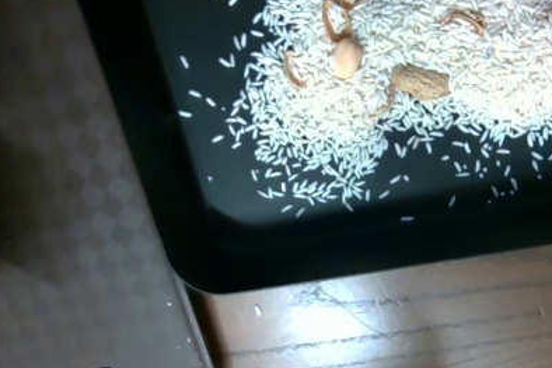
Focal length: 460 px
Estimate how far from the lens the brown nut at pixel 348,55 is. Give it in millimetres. 216 millimetres.
